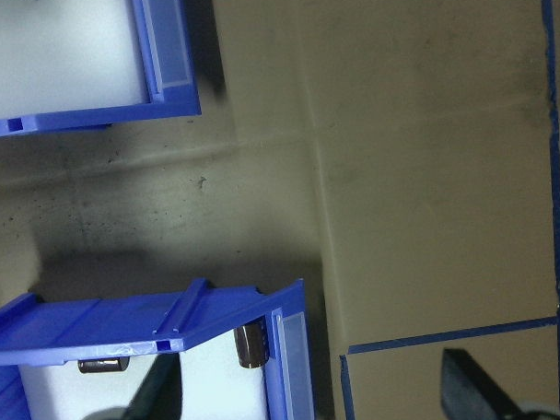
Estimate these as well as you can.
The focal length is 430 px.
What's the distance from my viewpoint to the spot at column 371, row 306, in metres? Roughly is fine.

0.43

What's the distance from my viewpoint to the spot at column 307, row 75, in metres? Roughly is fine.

0.40

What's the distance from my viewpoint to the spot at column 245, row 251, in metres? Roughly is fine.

0.43

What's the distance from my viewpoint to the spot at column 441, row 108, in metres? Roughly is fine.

0.40

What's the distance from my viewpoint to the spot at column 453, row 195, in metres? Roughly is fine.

0.41

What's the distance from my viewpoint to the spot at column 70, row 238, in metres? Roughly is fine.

0.43

